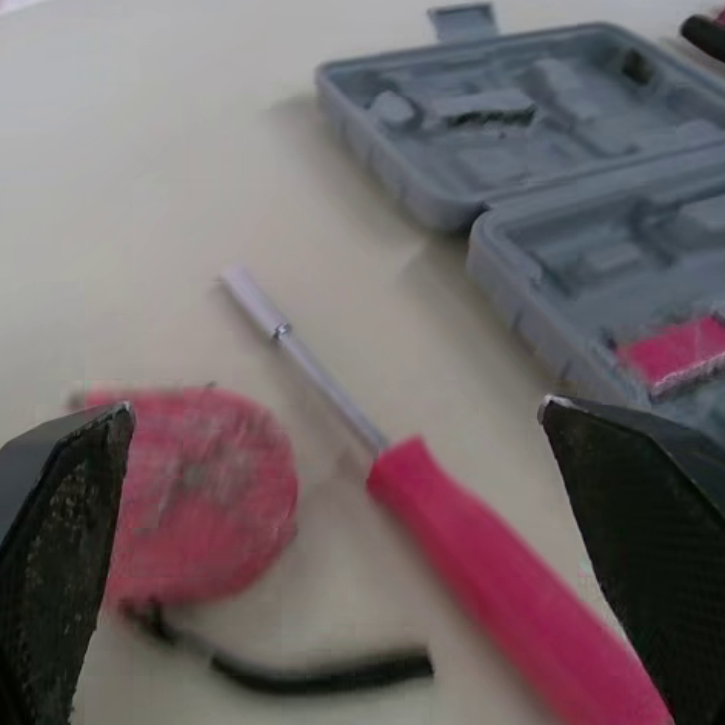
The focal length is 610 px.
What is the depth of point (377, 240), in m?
0.241
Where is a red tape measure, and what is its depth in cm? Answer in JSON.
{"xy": [193, 491], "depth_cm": 15.7}
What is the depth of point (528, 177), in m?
0.264
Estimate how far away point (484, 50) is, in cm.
32.4
